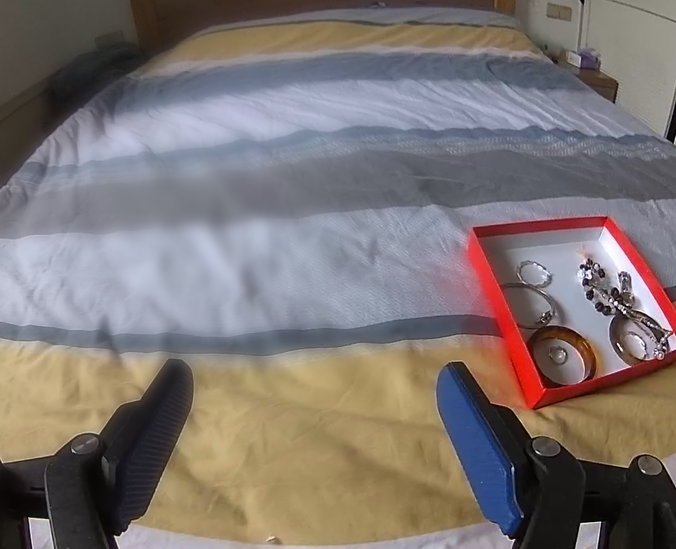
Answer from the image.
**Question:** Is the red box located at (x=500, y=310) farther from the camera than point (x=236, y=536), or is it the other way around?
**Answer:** The red box located at (x=500, y=310).

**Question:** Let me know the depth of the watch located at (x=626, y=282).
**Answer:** 378mm.

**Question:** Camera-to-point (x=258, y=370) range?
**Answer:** 340mm.

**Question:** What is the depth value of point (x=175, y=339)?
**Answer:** 365mm.

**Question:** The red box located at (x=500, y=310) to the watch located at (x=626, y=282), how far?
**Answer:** 194mm.

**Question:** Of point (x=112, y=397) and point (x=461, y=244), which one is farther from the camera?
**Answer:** Point (x=461, y=244).

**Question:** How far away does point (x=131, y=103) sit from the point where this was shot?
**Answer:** 1002mm.

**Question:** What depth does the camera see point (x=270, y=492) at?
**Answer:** 253mm.

